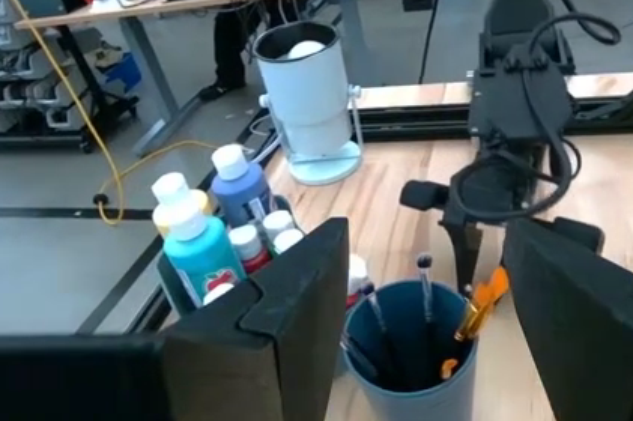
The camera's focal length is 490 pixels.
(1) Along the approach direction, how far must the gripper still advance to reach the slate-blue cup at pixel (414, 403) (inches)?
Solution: Estimated 4.6in.
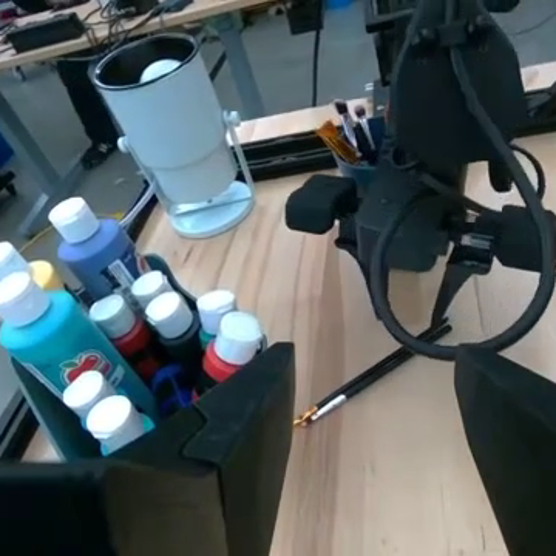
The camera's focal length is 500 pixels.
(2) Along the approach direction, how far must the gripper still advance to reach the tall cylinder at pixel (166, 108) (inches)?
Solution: Estimated 16.2in.
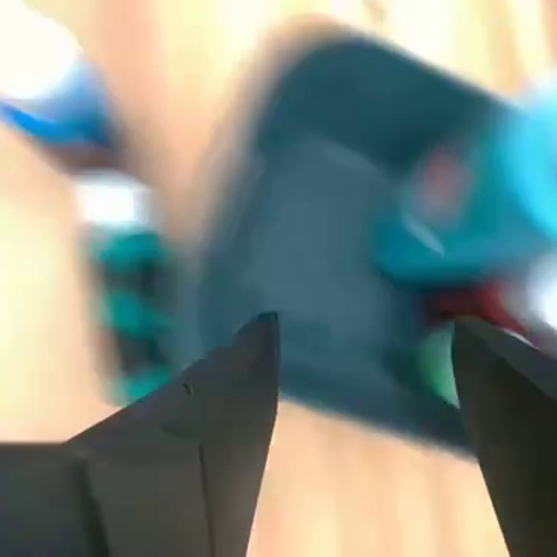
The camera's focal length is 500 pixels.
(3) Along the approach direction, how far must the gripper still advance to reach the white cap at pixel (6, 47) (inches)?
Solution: Estimated 2.5in.
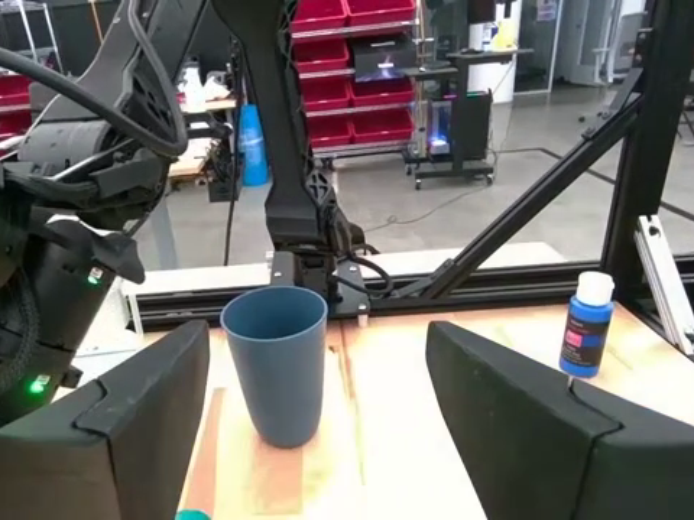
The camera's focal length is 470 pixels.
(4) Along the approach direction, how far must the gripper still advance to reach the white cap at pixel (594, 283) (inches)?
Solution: Estimated 11.4in.
